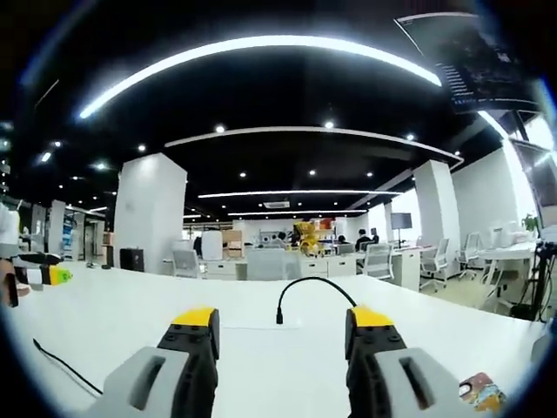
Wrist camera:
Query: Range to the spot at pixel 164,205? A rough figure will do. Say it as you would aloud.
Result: Two hundred sixty-nine centimetres
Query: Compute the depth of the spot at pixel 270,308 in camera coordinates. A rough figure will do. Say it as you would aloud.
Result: Fifty-two centimetres
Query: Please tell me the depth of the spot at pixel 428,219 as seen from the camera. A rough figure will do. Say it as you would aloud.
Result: Two hundred ninety-seven centimetres
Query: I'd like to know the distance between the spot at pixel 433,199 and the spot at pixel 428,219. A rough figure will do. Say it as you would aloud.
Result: Forty-three centimetres
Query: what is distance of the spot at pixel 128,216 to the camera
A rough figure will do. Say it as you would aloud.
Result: Two hundred twenty-eight centimetres
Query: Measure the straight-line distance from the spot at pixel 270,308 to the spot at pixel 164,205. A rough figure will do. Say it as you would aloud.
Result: Two hundred ninety-six centimetres
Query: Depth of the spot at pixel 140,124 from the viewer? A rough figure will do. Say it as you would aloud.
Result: Two hundred fifteen centimetres
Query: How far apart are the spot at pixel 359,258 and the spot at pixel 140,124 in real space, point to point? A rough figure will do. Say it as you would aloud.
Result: Four hundred fourteen centimetres
